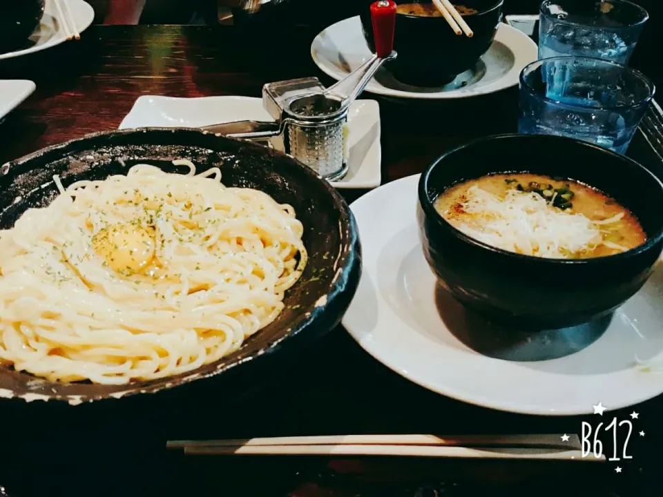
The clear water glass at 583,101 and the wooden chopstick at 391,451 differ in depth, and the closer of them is the wooden chopstick.
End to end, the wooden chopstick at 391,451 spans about 7.7 inches.
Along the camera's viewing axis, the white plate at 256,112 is 26.6 inches out.
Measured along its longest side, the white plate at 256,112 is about 7.3 inches.
